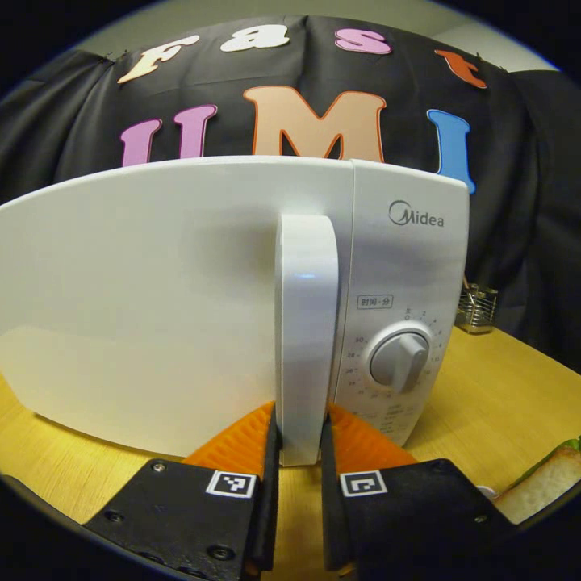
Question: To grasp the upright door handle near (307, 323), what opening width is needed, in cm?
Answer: roughly 2.0cm

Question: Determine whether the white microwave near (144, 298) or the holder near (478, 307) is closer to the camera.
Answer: The nearer one is the white microwave.

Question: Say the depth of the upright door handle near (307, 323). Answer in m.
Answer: The upright door handle near (307, 323) sits about 0.086m away.

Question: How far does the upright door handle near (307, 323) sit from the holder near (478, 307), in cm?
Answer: approx 52.1cm

